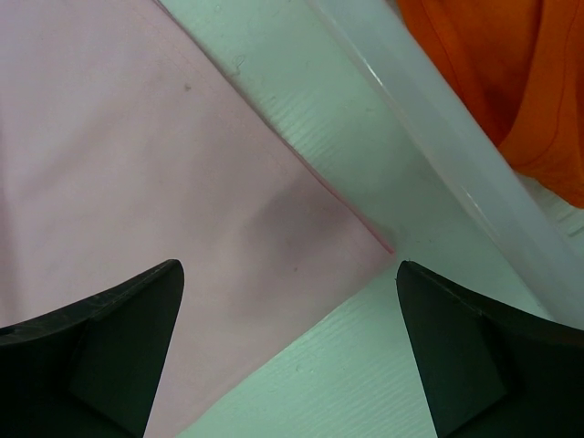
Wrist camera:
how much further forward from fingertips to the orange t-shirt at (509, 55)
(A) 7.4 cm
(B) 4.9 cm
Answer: A
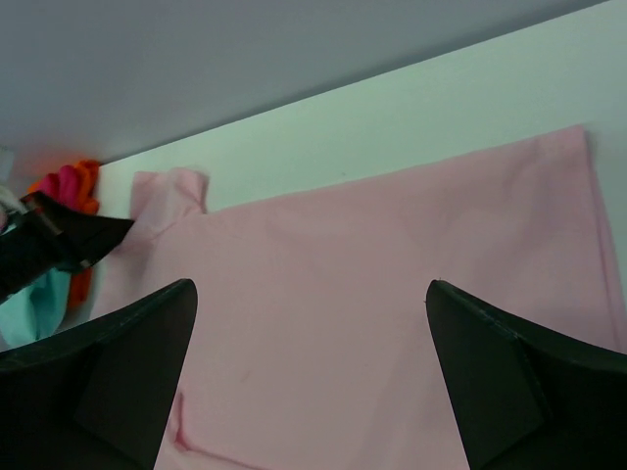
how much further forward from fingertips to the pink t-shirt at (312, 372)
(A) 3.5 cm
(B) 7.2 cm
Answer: A
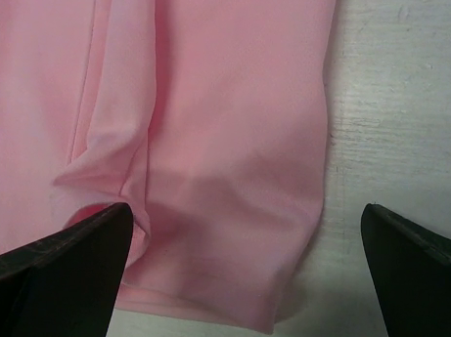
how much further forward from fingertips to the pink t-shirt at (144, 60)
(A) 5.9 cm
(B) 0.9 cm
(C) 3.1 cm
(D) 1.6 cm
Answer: A
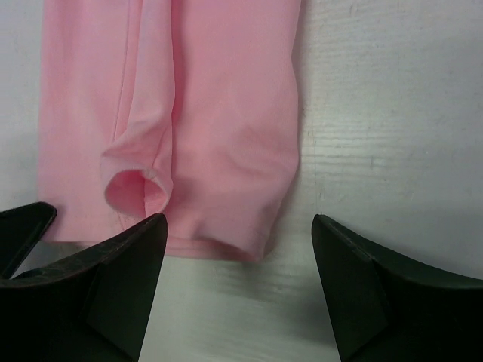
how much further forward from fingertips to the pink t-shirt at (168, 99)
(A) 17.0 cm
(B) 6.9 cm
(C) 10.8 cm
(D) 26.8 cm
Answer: B
